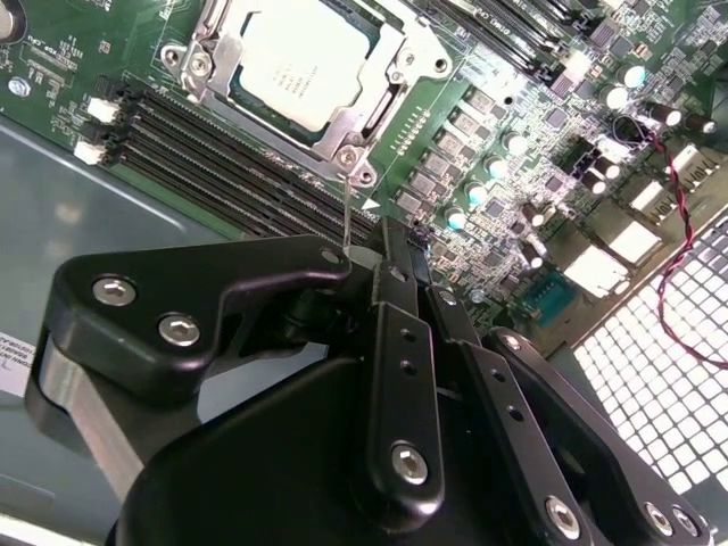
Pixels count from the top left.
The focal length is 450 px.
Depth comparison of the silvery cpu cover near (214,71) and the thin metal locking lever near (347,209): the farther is the thin metal locking lever.
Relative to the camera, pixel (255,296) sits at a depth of 9 centimetres.
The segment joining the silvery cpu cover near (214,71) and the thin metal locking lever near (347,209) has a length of 8 centimetres.
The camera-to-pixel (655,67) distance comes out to 18 centimetres.
